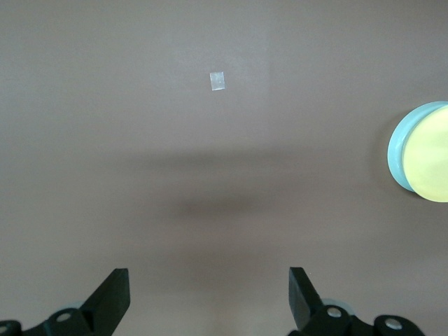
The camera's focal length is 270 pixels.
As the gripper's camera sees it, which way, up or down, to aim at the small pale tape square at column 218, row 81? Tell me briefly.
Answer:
Up from the camera's view.
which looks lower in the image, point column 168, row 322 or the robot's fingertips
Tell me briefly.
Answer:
In the image, point column 168, row 322 appears lower than the robot's fingertips.
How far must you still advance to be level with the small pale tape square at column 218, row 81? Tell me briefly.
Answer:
34.1 centimetres.
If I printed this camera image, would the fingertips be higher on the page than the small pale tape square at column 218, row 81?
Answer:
No.
